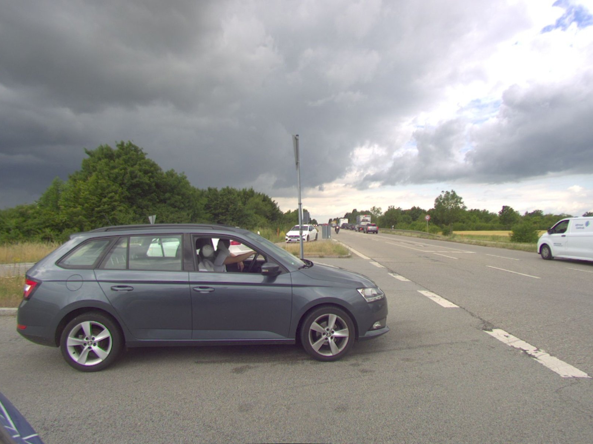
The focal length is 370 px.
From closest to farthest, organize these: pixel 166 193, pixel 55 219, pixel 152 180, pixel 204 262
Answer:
pixel 204 262, pixel 55 219, pixel 152 180, pixel 166 193

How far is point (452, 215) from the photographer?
51.7 m

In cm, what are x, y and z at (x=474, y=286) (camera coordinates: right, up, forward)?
(420, -148, 876)

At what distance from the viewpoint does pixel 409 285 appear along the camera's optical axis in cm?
887

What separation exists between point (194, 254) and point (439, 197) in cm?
5376

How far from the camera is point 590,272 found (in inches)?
484

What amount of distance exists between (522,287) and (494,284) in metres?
0.59

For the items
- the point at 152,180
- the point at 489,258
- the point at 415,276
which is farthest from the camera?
the point at 152,180

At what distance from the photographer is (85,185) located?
32212 millimetres

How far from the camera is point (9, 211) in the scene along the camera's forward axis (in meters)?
29.2

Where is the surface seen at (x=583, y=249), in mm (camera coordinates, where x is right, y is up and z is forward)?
(11252, -1036, 14595)

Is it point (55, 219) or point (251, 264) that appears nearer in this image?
point (251, 264)

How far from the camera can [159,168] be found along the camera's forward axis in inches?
1710

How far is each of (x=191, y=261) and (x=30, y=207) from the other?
3322cm

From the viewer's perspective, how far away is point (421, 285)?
880 centimetres

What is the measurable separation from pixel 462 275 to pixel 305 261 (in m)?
7.97

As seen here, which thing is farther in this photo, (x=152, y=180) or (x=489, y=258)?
(x=152, y=180)

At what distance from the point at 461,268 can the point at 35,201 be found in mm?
35655

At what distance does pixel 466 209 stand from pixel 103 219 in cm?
4639

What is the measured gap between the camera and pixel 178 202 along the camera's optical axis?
3653 cm

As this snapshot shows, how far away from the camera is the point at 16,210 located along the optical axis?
29.1 m

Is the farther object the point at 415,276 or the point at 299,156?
the point at 415,276

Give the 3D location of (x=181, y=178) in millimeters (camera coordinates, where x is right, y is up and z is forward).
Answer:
(-12128, 4474, 38649)
